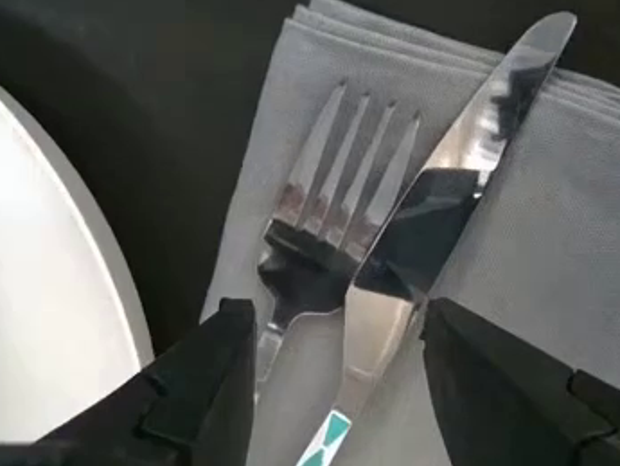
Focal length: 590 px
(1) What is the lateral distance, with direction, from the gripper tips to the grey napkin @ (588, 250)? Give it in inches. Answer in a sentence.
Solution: The lateral shift required before the jaws line up with the grey napkin @ (588, 250) is 2.0 inches to the right.
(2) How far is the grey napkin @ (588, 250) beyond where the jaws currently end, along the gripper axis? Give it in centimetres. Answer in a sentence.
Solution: The gripper's remaining advance to be level with the grey napkin @ (588, 250) is 1.8 centimetres.
